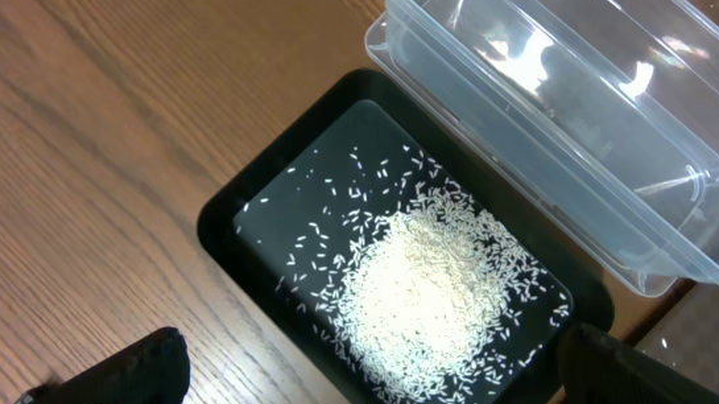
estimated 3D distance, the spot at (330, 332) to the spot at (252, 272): 7.6 cm.
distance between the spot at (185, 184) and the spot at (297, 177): 9.0 cm.
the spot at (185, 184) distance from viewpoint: 34.8 cm.
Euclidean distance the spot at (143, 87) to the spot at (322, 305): 23.4 cm.
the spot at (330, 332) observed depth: 33.2 cm.
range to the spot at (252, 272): 33.8 cm.
